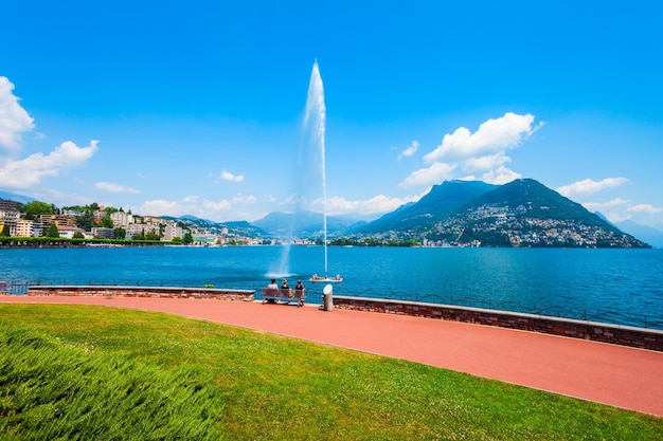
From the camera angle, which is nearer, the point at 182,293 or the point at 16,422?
the point at 16,422

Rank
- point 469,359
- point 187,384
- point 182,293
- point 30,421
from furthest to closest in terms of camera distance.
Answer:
point 182,293, point 469,359, point 187,384, point 30,421

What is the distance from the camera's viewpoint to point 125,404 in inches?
201

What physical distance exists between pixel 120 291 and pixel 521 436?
24.2 metres

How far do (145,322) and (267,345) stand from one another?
5.61 metres

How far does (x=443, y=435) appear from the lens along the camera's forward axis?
6488mm

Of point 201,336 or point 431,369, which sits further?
point 201,336

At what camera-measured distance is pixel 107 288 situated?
23641 mm

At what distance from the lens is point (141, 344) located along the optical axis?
34.6ft

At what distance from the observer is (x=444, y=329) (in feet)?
49.9

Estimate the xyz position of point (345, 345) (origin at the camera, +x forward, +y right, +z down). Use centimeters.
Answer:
(1253, 50, 434)

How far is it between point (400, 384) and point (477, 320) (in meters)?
8.87

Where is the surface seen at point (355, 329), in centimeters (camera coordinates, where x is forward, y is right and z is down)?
(1502, 99, 454)

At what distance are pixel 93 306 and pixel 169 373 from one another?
13.4 m

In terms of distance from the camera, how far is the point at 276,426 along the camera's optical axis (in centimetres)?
645

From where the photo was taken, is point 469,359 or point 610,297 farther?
point 610,297

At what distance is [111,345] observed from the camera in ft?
33.8

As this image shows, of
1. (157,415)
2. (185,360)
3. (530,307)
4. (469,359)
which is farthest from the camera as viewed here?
(530,307)

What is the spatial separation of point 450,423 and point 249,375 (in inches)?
182

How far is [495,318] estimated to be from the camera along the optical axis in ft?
51.9

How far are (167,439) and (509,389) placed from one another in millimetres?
7774

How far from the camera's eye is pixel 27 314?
14.4 metres

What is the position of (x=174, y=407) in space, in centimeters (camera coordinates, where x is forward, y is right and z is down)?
(565, -246, 293)
